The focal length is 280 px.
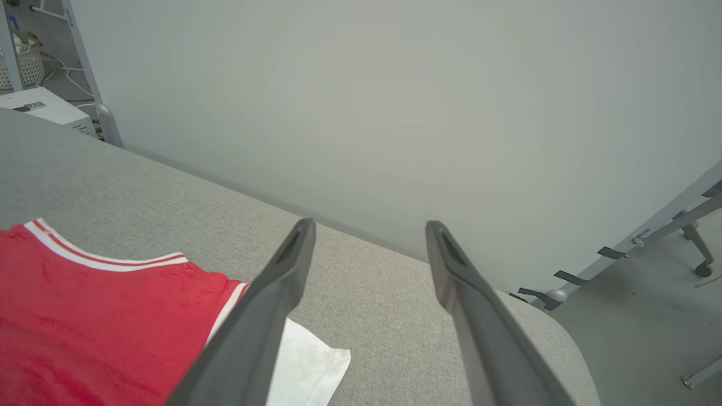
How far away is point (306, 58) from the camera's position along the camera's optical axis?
17.94 inches

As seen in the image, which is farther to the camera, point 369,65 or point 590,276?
point 590,276

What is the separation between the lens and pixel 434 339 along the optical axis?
0.312m

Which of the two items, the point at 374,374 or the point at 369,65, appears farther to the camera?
the point at 369,65

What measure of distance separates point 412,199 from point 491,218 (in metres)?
0.157

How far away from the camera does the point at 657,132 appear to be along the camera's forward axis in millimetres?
370

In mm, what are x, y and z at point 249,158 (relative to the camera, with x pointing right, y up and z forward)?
(-251, 98, 631)

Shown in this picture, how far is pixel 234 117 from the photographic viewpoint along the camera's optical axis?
1.877ft

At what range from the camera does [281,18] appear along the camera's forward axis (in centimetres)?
42.8

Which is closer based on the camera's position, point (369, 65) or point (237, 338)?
point (237, 338)

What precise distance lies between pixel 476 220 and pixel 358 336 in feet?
1.211

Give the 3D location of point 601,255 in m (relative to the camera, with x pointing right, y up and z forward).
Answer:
(0.466, -0.103, 0.517)

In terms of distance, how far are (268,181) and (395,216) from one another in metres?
0.310

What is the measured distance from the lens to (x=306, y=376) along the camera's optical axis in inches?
9.71

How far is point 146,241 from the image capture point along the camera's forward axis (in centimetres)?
30.4

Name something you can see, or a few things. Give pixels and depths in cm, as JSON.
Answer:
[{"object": "garment", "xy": [91, 321], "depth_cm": 22.9}]

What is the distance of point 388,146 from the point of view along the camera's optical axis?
0.510 metres

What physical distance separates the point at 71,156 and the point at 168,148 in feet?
1.090
